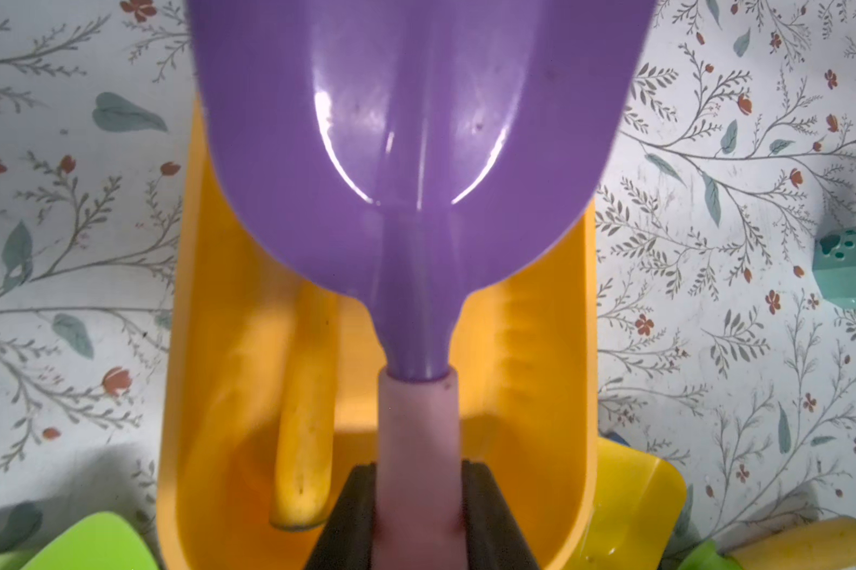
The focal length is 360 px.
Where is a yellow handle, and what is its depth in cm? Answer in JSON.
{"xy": [303, 413], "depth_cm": 16.0}
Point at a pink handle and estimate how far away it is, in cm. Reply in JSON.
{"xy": [419, 429], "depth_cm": 7.4}
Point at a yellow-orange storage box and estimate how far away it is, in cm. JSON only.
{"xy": [530, 346], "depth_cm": 19.3}
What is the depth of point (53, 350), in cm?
16.0
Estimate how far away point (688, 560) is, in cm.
22.0
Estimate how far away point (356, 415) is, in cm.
18.8
